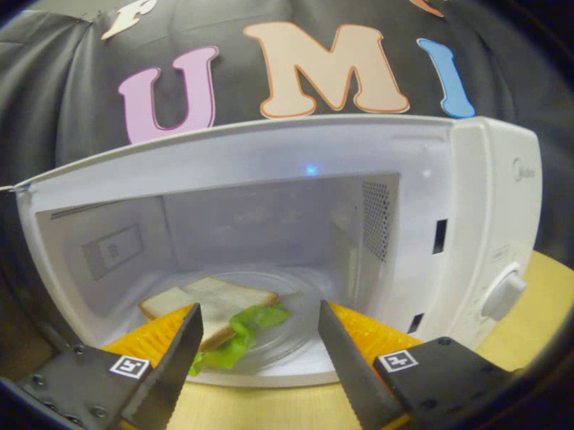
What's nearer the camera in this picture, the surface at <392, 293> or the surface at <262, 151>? The surface at <262, 151>
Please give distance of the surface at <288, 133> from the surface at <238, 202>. 304 mm
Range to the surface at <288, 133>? 89 mm
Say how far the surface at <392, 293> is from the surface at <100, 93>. 778 mm
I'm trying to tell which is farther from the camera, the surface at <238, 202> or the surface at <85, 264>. The surface at <238, 202>
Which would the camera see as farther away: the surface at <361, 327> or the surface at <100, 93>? The surface at <100, 93>
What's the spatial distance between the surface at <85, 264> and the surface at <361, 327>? 249 mm
